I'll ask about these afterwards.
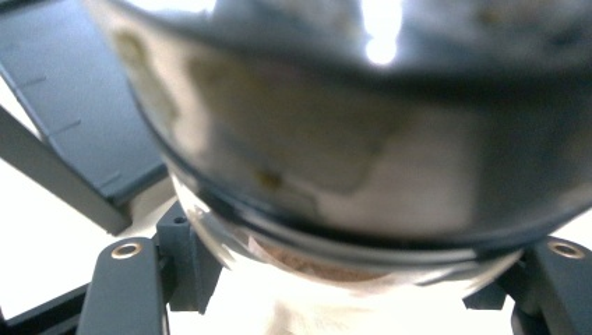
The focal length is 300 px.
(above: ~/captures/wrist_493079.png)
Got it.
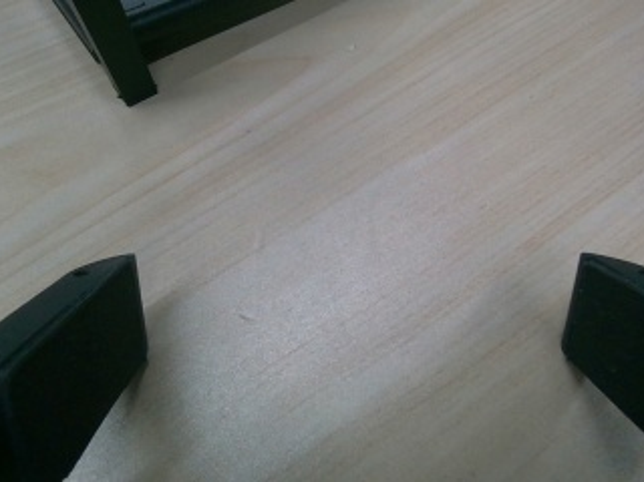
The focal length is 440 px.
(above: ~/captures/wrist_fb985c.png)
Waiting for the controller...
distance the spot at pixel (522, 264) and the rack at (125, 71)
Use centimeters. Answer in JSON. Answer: {"value_cm": 14.5}
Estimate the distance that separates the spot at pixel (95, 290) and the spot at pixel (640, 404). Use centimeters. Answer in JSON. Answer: {"value_cm": 9.9}
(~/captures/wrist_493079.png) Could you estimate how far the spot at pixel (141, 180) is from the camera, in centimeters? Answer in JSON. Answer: {"value_cm": 17.2}
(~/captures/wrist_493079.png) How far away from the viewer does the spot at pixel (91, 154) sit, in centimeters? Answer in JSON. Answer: {"value_cm": 17.9}
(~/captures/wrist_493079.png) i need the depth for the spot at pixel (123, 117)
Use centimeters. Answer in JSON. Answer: {"value_cm": 19.4}
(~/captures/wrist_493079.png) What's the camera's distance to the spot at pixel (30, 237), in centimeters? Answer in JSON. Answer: {"value_cm": 16.0}
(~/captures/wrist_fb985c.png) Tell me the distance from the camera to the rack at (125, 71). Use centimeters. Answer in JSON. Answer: {"value_cm": 14.8}
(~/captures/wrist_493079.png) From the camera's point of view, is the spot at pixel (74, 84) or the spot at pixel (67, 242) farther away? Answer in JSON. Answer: {"value": "spot at pixel (74, 84)"}
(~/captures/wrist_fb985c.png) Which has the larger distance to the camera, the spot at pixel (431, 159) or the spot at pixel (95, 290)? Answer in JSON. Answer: {"value": "spot at pixel (431, 159)"}
